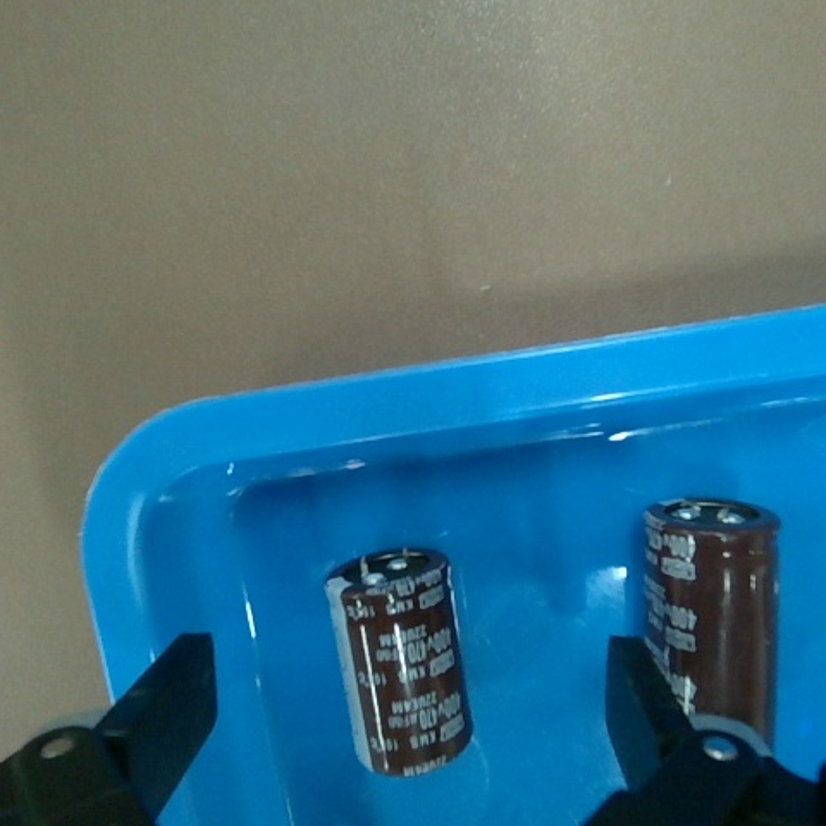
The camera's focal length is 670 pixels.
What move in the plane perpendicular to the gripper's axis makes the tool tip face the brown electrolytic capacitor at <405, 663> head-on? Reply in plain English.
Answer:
Before approaching the brown electrolytic capacitor at <405, 663>, the arm must first move 0.000 metres to the left and 0.009 metres up.
